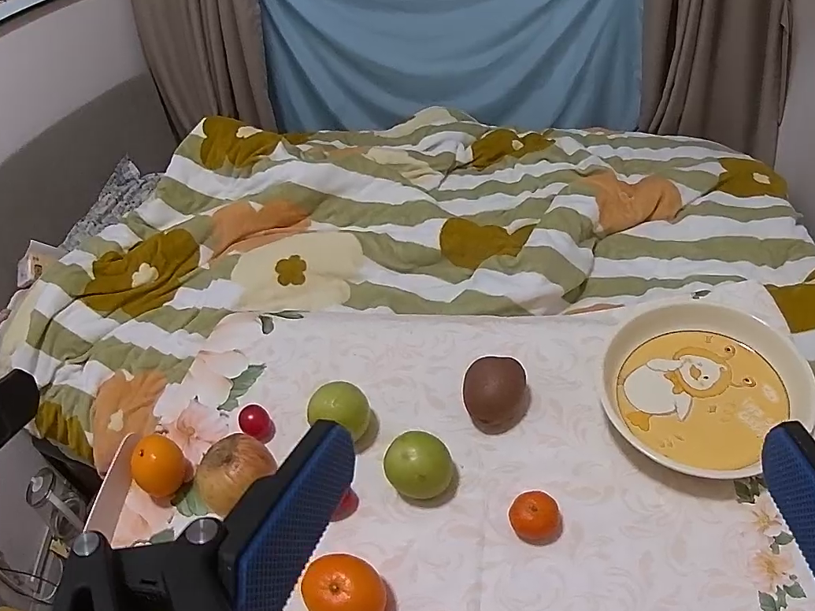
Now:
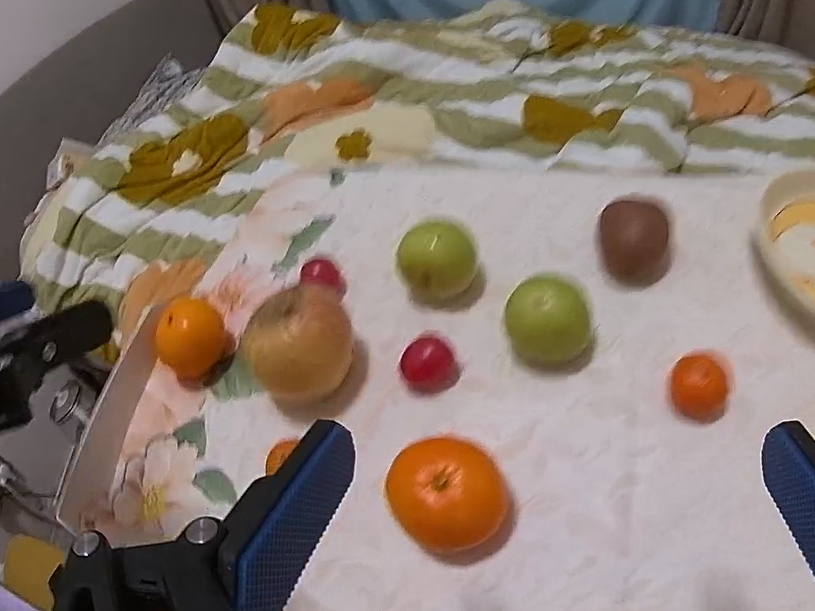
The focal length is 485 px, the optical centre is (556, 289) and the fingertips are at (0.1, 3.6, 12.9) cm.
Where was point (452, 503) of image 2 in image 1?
[344, 602]
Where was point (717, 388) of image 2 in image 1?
[545, 520]
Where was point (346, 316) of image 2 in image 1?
[271, 458]
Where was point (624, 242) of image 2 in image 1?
[483, 396]
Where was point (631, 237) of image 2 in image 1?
[489, 392]
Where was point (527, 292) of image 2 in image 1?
[400, 446]
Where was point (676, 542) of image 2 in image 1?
out of view
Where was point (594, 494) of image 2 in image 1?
[452, 597]
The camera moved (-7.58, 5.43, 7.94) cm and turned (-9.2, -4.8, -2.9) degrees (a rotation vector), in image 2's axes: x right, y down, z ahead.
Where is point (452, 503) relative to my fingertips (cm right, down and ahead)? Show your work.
In image 1: (344, 602)
Lens distortion: too large to triangulate
Depth by eye: about 19.4 cm
Right of the camera: about -4.5 cm
Down from the camera: about 9.3 cm
From the fingertips = (right, down, depth) - fingertips = (-4.5, 9.3, 19.4) - (0.1, 3.6, 12.9) = (-4.6, 5.7, 6.5) cm
Between the fingers? no
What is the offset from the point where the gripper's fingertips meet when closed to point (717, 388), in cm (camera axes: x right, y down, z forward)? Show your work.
In image 1: (545, 520)
Lens distortion: too large to triangulate
Depth by eye: about 24.7 cm
Right of the camera: about 8.7 cm
Down from the camera: about 5.3 cm
From the fingertips = (right, down, depth) - fingertips = (8.7, 5.3, 24.7) - (0.1, 3.6, 12.9) = (8.6, 1.7, 11.8) cm
Between the fingers? no
